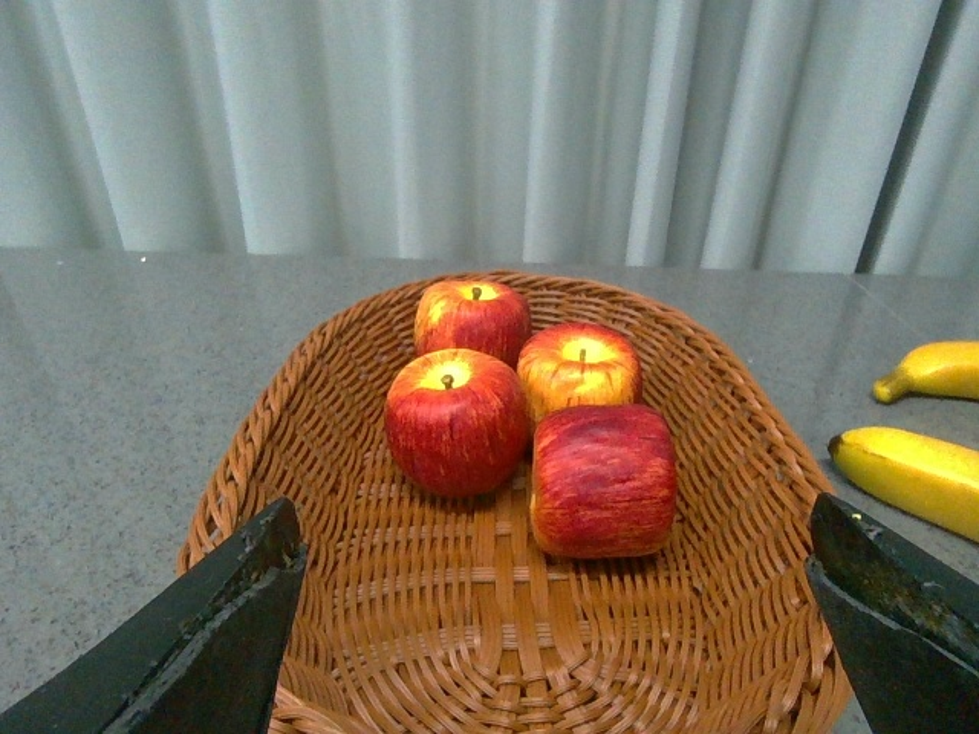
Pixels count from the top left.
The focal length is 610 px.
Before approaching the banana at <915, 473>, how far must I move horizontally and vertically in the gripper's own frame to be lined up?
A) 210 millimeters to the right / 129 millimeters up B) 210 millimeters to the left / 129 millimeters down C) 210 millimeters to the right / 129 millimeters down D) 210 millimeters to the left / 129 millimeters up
C)
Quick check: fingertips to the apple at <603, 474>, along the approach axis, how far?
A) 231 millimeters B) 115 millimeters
B)
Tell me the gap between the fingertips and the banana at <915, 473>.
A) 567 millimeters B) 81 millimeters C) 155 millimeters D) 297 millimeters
D)
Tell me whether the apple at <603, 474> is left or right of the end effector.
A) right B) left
A)
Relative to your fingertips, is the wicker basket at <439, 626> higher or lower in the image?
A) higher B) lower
B)
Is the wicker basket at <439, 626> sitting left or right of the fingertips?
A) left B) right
A)
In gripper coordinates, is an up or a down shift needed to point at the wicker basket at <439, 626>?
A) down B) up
A)
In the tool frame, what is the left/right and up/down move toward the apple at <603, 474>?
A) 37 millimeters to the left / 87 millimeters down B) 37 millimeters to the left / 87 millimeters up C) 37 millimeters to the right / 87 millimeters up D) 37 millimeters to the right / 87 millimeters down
D)
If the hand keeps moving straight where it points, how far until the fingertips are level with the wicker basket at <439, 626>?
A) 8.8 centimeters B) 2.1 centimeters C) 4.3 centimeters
A)
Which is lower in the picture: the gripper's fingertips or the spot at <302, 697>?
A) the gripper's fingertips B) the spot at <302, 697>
B)
